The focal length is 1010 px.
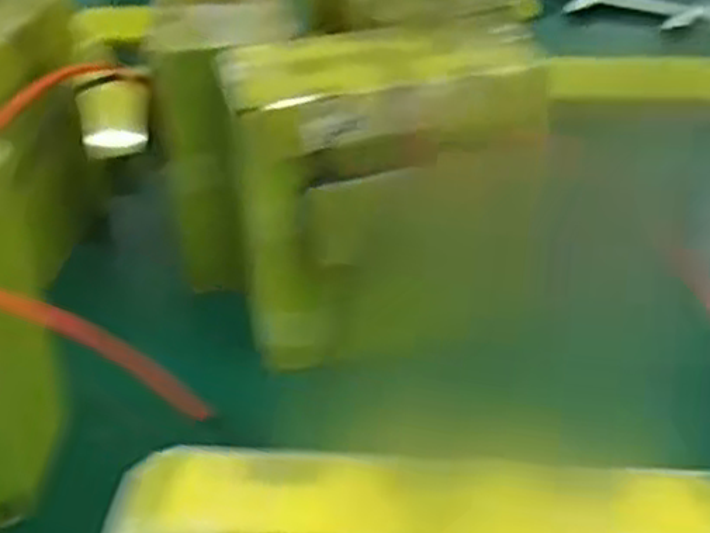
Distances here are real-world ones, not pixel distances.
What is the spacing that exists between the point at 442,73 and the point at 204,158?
12.8 centimetres

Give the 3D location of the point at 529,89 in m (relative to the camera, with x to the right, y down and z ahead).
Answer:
(0.077, -0.078, 0.449)

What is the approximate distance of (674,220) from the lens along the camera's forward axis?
534mm

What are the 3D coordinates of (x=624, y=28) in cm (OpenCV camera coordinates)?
(22.9, -20.1, 86.5)

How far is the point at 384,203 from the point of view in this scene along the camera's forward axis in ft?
1.51

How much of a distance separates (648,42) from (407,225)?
1.587ft

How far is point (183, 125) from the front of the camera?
0.51m

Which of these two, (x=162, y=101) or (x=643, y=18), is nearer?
(x=162, y=101)

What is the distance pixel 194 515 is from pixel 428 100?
0.26 m

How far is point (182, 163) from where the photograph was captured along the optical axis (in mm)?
516

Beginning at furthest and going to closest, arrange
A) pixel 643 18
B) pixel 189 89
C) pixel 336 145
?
1. pixel 643 18
2. pixel 189 89
3. pixel 336 145

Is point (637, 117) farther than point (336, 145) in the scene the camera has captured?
Yes

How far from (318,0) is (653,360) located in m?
0.25

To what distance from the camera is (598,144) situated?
532mm

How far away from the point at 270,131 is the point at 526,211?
12.5 cm

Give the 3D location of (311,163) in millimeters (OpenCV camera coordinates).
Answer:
(-19, -45, 445)

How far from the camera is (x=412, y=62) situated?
1.505 ft

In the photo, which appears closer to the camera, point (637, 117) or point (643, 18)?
point (637, 117)

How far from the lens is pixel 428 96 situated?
0.44 m

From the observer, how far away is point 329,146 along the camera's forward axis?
0.44 metres

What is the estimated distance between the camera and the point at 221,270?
514 millimetres

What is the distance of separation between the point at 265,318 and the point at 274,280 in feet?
0.08

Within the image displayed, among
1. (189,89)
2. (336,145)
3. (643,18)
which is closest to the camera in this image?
(336,145)
